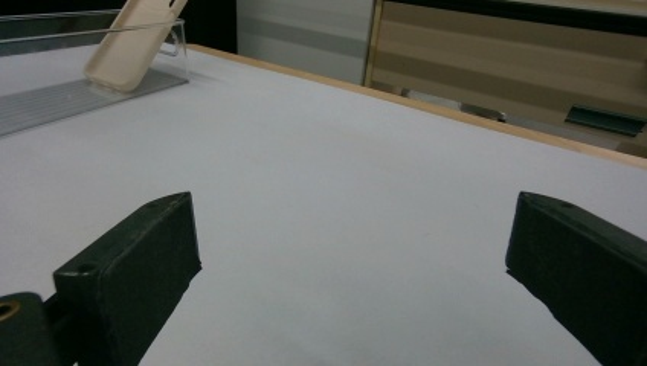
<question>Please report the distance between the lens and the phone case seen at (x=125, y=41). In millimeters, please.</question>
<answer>Approx. 353 mm.</answer>
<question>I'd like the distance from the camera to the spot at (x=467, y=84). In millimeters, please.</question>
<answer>Approx. 1339 mm.</answer>
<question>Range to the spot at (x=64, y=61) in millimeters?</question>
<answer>Approx. 311 mm.</answer>
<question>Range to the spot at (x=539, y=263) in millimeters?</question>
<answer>Approx. 84 mm.</answer>
